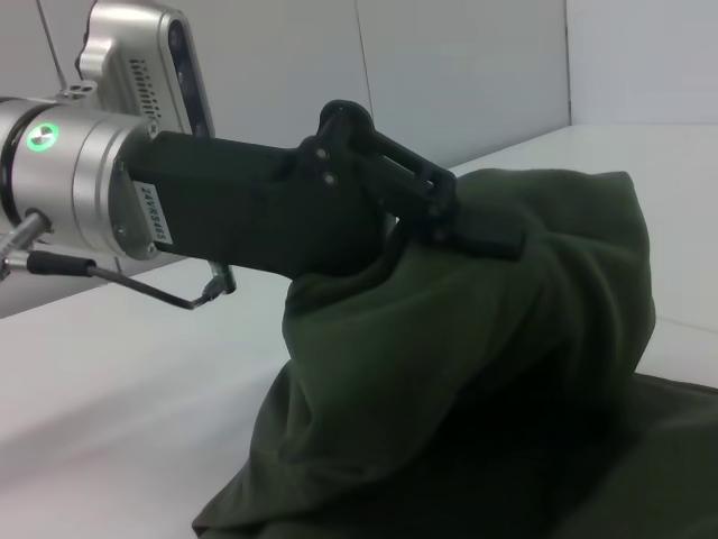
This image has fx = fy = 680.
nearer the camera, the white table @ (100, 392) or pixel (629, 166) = The white table @ (100, 392).
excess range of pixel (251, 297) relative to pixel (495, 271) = 380 millimetres.
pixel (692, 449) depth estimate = 328 millimetres.
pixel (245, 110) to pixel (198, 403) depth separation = 372 millimetres.
